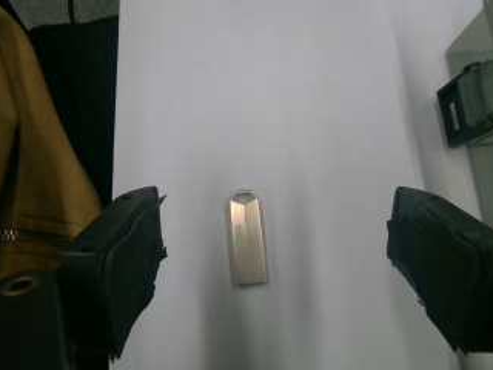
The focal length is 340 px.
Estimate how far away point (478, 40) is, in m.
0.132
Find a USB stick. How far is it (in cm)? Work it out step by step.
Location: (247, 238)
Opposite edges: (242, 191), (250, 285)
Size in pixels = √((250 − 242)² + (285 − 191)²) = 94 px
Real size ≈ 3.9 cm
Distance = focal length × real size / size in pixels = 340 × 3.9 / 94 = 14.1 cm
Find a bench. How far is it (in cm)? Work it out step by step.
Location: (307, 93)
Opposite edges: (114, 185), (473, 185)
Size in pixels = 473 − 114 = 359 px
Real size ≈ 15.6 cm
Distance = focal length × real size / size in pixels = 340 × 15.6 / 359 = 14.8 cm
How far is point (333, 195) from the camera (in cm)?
14.5
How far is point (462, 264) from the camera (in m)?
0.062
